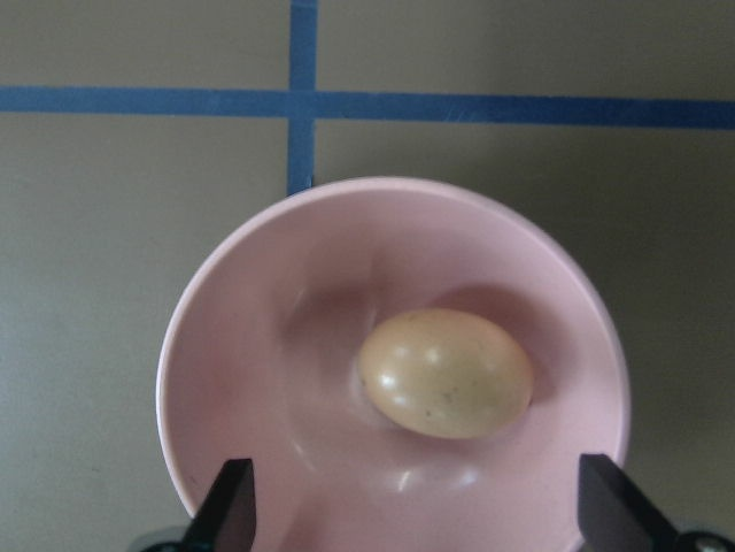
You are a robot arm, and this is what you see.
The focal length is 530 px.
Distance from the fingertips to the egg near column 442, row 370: 1.2 inches.
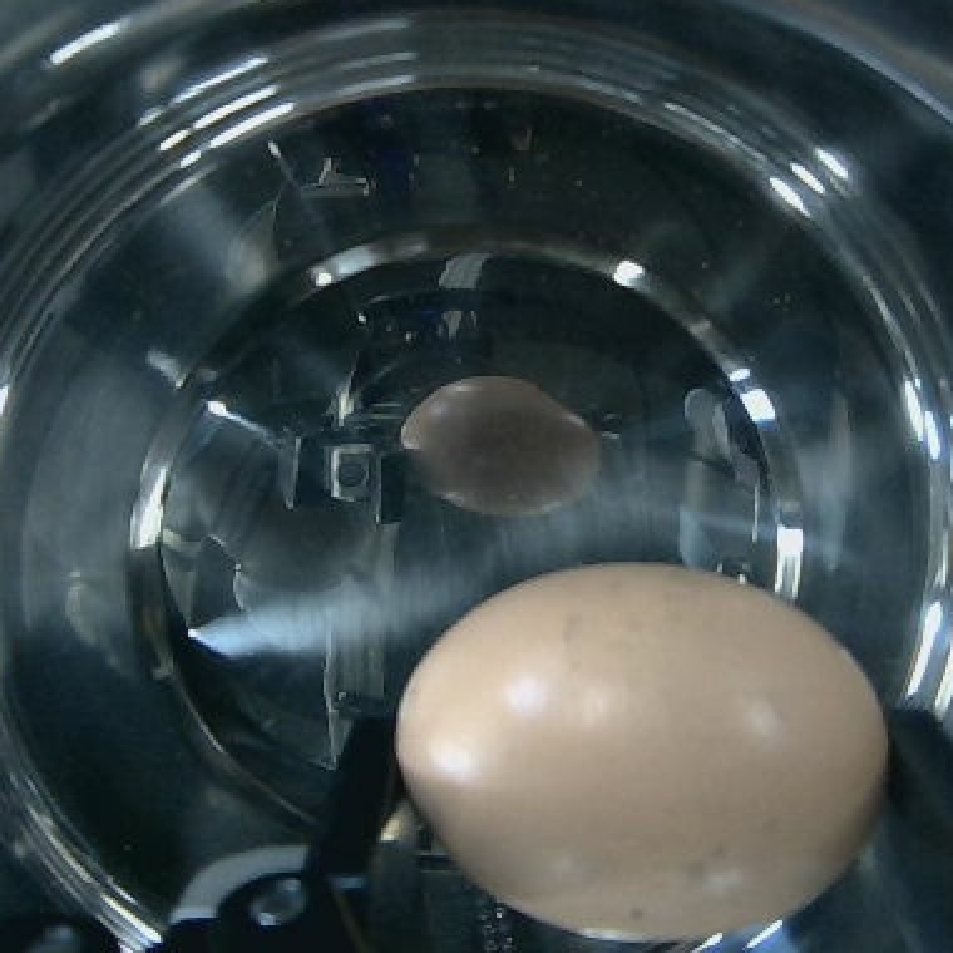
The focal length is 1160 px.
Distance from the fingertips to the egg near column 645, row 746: 1.3 inches.
